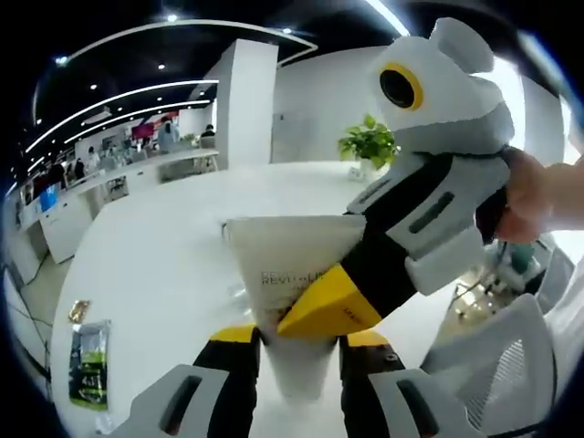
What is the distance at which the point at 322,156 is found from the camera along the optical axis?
106.00 inches

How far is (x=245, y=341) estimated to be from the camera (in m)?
0.081

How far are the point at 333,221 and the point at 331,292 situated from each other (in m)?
0.026

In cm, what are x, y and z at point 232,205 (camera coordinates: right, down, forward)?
(-21.4, -9.8, 57.0)

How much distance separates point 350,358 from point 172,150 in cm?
361.4

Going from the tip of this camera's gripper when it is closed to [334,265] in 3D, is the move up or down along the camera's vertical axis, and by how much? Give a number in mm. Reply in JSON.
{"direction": "up", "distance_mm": 39}

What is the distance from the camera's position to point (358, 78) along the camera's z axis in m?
1.869

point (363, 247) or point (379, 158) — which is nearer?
point (363, 247)

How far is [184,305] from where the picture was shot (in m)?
0.242

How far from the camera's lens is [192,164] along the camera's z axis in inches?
88.98

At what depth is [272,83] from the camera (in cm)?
209.1

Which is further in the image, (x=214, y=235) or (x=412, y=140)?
(x=214, y=235)

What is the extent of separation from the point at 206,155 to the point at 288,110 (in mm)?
1615

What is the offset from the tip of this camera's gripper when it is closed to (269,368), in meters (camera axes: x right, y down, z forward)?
(-0.034, 0.100, 0.059)

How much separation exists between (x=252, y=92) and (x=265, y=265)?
9.314ft

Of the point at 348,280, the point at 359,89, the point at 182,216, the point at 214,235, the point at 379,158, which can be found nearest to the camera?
the point at 348,280

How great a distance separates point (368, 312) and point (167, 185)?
1039mm

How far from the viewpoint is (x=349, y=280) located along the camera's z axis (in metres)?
0.065

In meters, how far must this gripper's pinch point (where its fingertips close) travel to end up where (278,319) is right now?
0.041

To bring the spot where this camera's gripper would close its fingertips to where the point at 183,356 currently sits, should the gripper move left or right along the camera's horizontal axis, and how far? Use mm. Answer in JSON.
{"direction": "left", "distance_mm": 143}

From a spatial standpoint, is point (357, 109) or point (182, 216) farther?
point (357, 109)

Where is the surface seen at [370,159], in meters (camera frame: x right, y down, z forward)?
(0.355, -0.396, 0.879)

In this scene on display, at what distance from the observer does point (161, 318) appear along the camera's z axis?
212 mm

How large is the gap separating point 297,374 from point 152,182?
2389mm

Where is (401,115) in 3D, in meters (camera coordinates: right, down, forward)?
(0.054, -0.066, 0.079)

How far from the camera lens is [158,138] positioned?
2.498m

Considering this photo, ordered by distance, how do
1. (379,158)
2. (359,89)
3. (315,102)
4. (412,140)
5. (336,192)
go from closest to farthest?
(412,140), (336,192), (379,158), (359,89), (315,102)
